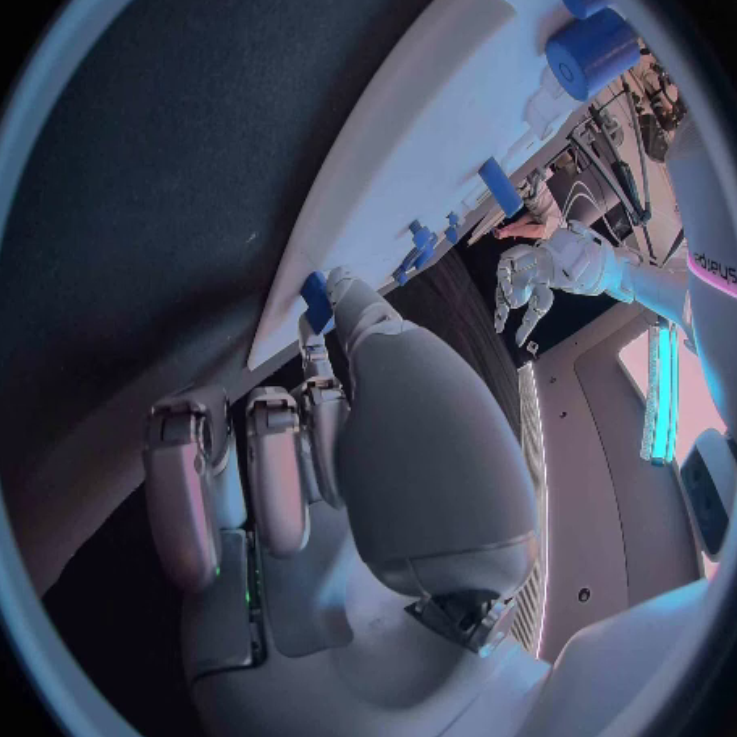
1. What's the camera depth reading for the spot at pixel [220, 294]?
8.0 cm.
2. Work out how far the spot at pixel [487, 273] is from the camera's viewpoint.
261.7 cm.
3. How much distance lies between the spot at pixel [220, 294] and the spot at pixel [251, 217], point to point?
3.4 cm.
4. Which is farther away in this picture, the spot at pixel [551, 328] or the spot at pixel [354, 197]?
The spot at pixel [551, 328].
